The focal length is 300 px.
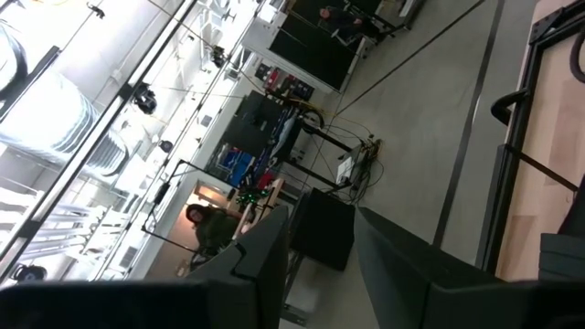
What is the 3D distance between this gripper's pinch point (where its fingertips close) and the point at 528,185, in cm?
62.6

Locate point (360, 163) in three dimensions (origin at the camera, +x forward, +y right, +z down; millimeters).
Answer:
(3168, 696, -47)

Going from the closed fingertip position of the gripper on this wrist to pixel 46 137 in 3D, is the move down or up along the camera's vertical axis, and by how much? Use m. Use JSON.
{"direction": "up", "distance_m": 0.254}

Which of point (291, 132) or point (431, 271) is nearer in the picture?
point (431, 271)

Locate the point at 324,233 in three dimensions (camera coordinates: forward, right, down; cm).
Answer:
(276.3, 26.6, 61.5)

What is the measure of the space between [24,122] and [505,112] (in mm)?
2747

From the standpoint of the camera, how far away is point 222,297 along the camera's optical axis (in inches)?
1.56

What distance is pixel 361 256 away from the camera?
0.095 metres

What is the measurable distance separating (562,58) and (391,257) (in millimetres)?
878

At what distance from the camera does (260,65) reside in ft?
16.366

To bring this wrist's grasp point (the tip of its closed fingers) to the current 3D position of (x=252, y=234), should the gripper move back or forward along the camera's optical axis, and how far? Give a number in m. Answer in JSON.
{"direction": "back", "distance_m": 0.030}

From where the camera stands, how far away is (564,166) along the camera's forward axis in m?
0.531

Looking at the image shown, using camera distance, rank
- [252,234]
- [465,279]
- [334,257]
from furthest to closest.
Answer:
[334,257]
[252,234]
[465,279]

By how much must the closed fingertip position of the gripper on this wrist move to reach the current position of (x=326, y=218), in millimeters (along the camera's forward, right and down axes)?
(2688, 285, 465)

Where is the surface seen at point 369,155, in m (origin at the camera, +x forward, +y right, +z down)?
(3.172, 0.795, -0.126)

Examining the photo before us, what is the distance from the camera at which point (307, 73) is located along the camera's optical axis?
484.0 centimetres

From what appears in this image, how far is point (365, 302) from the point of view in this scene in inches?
86.21

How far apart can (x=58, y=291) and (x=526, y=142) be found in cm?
80.3

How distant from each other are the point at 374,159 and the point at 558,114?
2.553m

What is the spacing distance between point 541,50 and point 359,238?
36.34 inches

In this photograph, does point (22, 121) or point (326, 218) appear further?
point (326, 218)

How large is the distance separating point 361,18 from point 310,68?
1049 mm

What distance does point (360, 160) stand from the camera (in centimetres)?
317.8

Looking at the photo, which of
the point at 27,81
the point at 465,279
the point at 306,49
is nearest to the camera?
the point at 465,279

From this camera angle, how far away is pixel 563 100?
61.0cm

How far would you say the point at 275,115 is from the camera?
3.295m

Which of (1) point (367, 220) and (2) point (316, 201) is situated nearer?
(1) point (367, 220)
